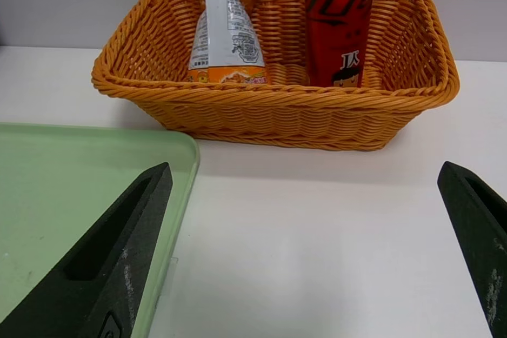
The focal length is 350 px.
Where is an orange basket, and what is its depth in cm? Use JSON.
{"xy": [288, 114], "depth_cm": 28.7}
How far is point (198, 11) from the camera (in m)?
0.39
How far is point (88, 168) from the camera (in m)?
0.33
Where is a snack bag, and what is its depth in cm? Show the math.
Pixel: (339, 10)
Opposite edges: (306, 39), (366, 39)
Size in pixels = 366 − 306 = 60 px
True size ≈ 5.2 cm
Depth = focal length × true size ÷ size in pixels = 350 × 5.2 ÷ 60 = 30.3 cm
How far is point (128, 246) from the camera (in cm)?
8.6
